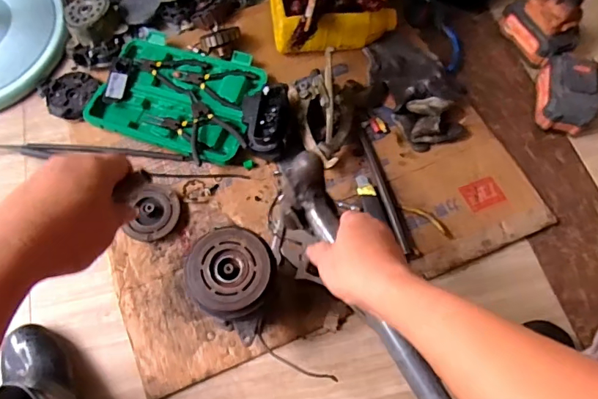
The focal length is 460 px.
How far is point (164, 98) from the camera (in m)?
0.82
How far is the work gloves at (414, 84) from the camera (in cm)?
81.4
